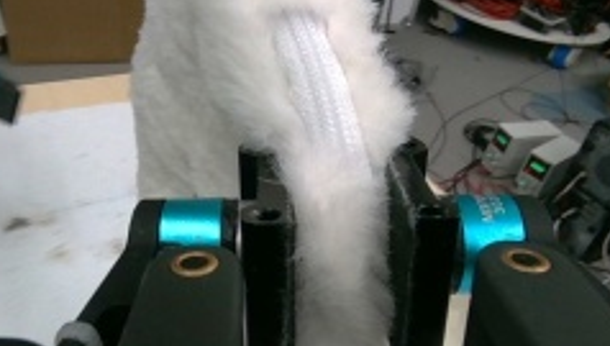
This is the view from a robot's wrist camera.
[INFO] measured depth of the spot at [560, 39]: 106 in.
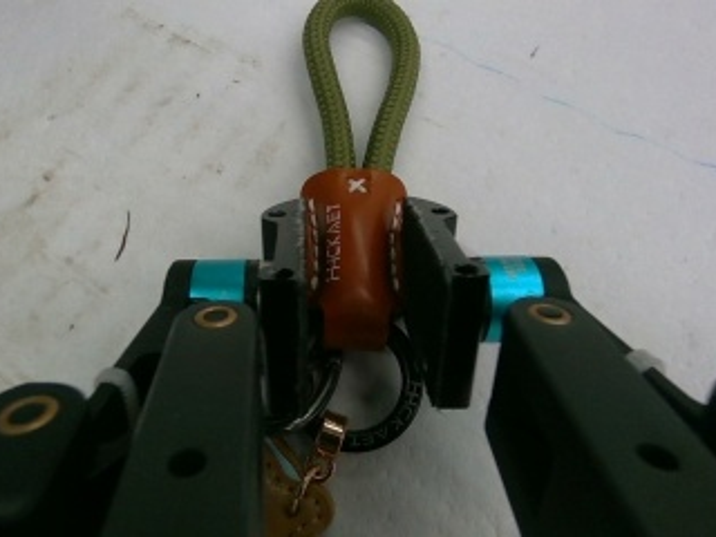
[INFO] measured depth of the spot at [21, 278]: 4 in.
